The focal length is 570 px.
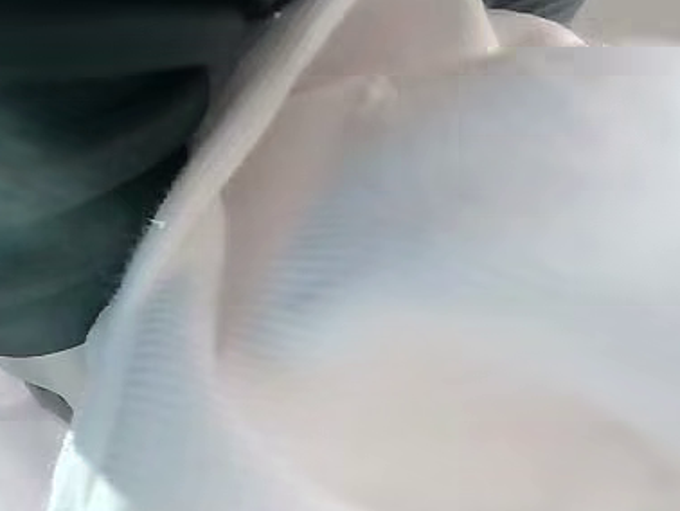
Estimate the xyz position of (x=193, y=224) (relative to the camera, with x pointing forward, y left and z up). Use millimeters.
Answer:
(64, 17, 4)

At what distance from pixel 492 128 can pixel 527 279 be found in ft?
0.059

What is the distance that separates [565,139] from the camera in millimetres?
67

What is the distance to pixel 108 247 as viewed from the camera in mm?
64

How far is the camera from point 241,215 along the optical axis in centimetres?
7.1

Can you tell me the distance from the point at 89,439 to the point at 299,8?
2.29 inches

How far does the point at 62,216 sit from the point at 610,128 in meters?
0.061

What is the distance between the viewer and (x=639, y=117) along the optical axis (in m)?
0.067

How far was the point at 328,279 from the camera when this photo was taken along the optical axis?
2.67 inches

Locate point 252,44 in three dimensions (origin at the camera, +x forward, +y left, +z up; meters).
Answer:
(0.066, 0.010, 0.024)

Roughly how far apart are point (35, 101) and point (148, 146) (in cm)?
1.0

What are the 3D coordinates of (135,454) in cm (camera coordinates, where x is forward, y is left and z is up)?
(6.8, 2.5, -2.5)

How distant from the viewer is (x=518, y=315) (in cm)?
6.7

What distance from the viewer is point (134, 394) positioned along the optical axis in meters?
0.067

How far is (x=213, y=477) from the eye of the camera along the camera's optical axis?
0.216 ft

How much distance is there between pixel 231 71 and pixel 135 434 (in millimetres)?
44

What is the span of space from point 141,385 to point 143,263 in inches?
0.60

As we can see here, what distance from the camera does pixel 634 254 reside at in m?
0.065
